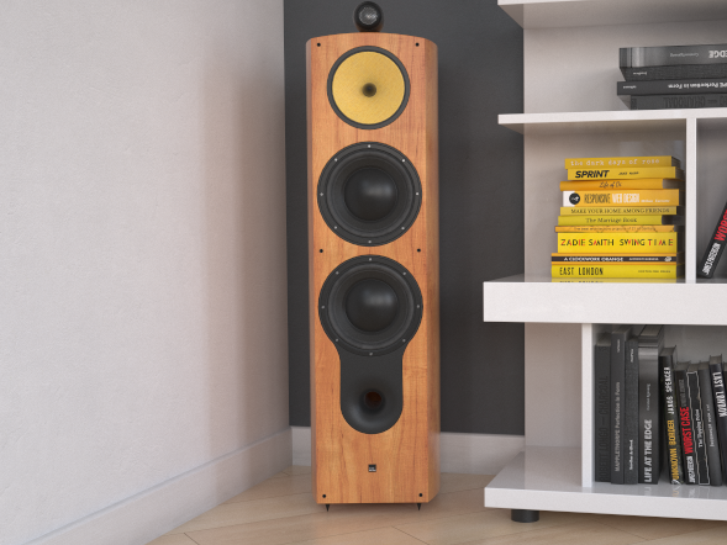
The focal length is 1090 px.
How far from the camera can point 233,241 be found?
2.56 meters

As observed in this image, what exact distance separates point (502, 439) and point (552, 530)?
51 cm

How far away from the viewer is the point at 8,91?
1797 millimetres

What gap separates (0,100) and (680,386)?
1.37 m

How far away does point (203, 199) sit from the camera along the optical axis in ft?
7.92

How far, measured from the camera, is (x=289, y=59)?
111 inches

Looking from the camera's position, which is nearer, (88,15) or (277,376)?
(88,15)

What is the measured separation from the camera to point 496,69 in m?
2.65

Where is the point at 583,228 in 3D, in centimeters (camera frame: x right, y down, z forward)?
(48, -10, 236)

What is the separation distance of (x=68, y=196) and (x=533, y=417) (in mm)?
1239

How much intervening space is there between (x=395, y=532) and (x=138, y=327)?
65 centimetres

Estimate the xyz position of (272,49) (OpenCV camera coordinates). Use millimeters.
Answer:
(-224, -553, 2756)

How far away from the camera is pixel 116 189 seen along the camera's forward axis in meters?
2.09

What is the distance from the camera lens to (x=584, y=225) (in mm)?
2359

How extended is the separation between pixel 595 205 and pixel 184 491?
106 cm

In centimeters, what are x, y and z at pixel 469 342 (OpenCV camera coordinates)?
(26, 17, 270)

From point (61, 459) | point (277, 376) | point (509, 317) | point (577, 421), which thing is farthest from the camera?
point (277, 376)

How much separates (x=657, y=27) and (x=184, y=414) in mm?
1374

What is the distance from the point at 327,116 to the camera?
2302 mm

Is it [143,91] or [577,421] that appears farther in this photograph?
[577,421]

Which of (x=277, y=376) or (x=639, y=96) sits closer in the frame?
(x=639, y=96)

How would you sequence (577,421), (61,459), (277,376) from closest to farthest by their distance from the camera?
(61,459) < (577,421) < (277,376)

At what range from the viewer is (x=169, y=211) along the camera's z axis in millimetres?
2279
